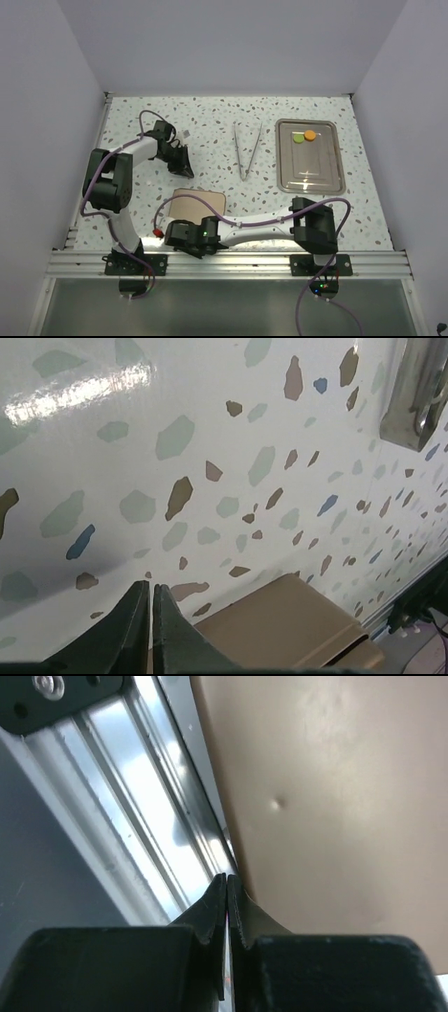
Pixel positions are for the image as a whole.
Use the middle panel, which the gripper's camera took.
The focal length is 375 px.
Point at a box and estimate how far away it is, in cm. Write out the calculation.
Pixel: (290, 624)
Endpoints: (202, 620), (357, 622)
Size in pixels = sqrt((357 - 202)^2 + (622 - 620)^2) = 155 px
Real size ≈ 9.3 cm
Distance from the camera = focal length * real size / size in pixels = 375 * 9.3 / 155 = 22.5 cm
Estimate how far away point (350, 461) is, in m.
0.23
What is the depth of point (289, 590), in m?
0.24
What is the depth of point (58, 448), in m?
0.12
